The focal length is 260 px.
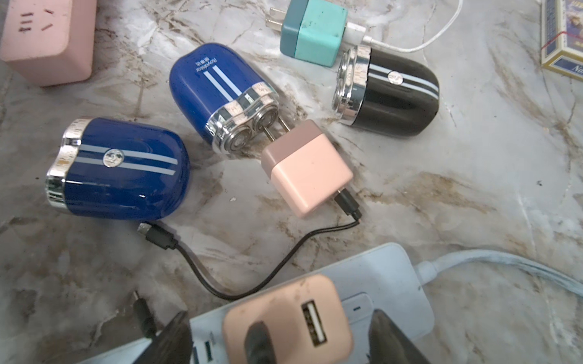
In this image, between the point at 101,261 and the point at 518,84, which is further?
the point at 518,84

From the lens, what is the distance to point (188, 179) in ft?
0.52

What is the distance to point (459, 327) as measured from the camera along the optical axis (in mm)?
159

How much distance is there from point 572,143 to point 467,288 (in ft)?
0.50

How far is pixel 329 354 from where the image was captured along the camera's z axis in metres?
0.08

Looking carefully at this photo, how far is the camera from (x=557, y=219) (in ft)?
0.62

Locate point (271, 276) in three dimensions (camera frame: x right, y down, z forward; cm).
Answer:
(-1.2, 5.3, 15.5)

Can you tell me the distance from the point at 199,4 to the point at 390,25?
173 millimetres

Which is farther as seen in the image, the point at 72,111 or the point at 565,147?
the point at 565,147

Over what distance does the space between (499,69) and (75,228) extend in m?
0.35

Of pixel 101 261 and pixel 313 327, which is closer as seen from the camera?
pixel 313 327

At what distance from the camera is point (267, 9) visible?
9.00 inches

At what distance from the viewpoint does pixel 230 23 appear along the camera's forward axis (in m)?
0.22

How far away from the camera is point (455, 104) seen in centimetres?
21.5

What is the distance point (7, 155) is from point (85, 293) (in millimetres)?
106

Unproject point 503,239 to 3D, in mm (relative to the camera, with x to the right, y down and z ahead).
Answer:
(143, 36, 180)

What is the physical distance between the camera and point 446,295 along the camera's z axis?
0.16 metres
